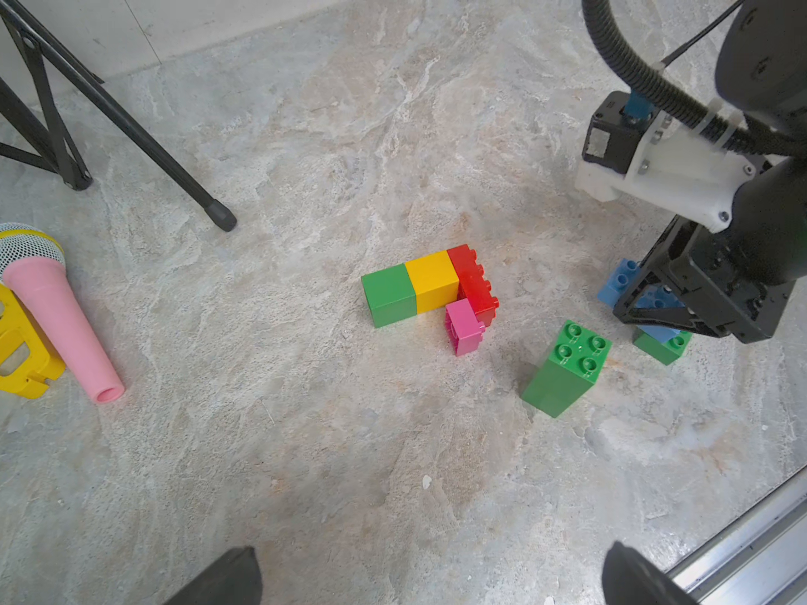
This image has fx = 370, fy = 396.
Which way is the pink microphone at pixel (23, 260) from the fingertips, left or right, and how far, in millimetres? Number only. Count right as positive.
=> -330
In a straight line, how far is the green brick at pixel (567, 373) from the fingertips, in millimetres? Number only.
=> 163
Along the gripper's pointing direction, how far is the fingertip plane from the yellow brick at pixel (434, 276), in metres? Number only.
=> 0.235
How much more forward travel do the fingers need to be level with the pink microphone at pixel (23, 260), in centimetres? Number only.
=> 23.7
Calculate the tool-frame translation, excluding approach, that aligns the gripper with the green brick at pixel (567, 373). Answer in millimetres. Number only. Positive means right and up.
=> 84, -28
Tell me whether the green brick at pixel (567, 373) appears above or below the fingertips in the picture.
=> above
